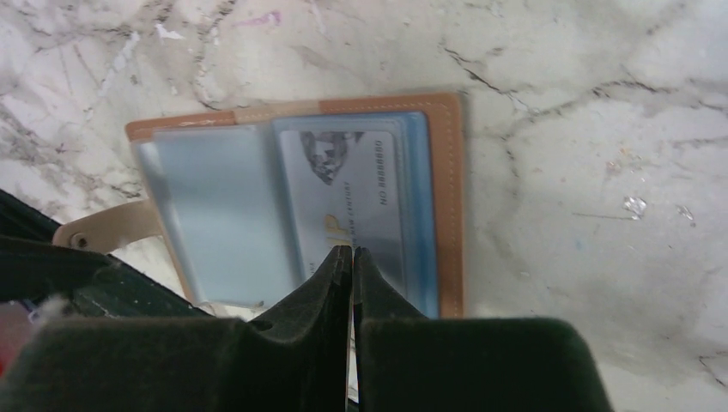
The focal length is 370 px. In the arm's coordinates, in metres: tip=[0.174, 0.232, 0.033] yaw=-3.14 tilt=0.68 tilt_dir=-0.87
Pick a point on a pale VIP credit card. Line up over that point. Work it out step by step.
Pale VIP credit card: pixel (340, 166)
Where the gripper would land: (367, 243)
Offset right in the picture ≈ -0.011 m
Offset up in the picture ≈ 0.032 m
Picture right, in the arm's axes = (cos(yaw), sin(yaw)) = (cos(-3.14), sin(-3.14)) = (-1.000, -0.002)
Picture up, in the arm's axes = (-sin(yaw), cos(yaw)) = (0.002, -1.000)
Move = offset right × picture right + offset up × picture up = -0.011 × (-1.000, -0.002) + 0.032 × (0.002, -1.000) = (0.011, -0.032) m
New position = tip + move = (0.174, 0.232) + (0.011, -0.032) = (0.185, 0.200) m
Distance to move = √(0.011² + (-0.032)²) = 0.034 m
Lined up already (within 0.02 m)? 0.034 ≥ 0.02, so no
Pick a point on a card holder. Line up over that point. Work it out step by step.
Card holder: pixel (167, 132)
Where the gripper would land: (367, 243)
Offset right in the picture ≈ -0.090 m
Offset up in the picture ≈ 0.044 m
Picture right, in the arm's axes = (cos(yaw), sin(yaw)) = (cos(-3.14), sin(-3.14)) = (-1.000, -0.002)
Picture up, in the arm's axes = (-sin(yaw), cos(yaw)) = (0.002, -1.000)
Move = offset right × picture right + offset up × picture up = -0.090 × (-1.000, -0.002) + 0.044 × (0.002, -1.000) = (0.090, -0.044) m
New position = tip + move = (0.174, 0.232) + (0.090, -0.044) = (0.264, 0.188) m
Distance to move = √(0.090² + (-0.044)²) = 0.100 m
Lined up already (within 0.02 m)? 0.100 ≥ 0.02, so no
